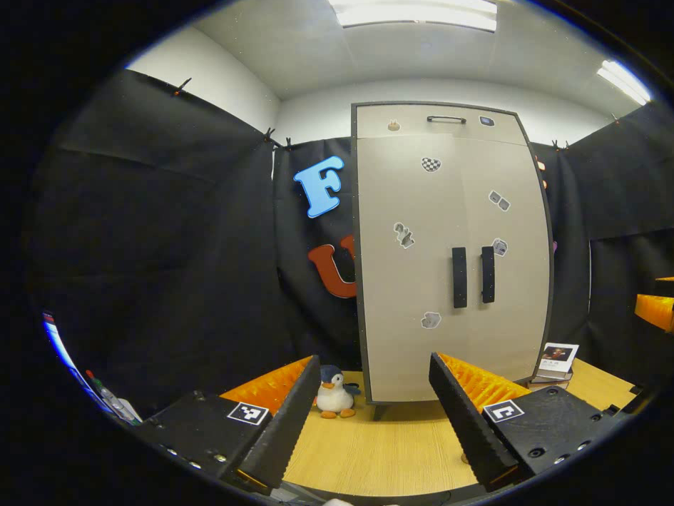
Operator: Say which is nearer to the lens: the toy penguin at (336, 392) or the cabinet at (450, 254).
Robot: The closer one is the cabinet.
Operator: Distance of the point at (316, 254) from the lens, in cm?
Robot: Somewhere near 108.6 cm.
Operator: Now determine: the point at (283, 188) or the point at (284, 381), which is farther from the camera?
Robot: That would be the point at (283, 188).
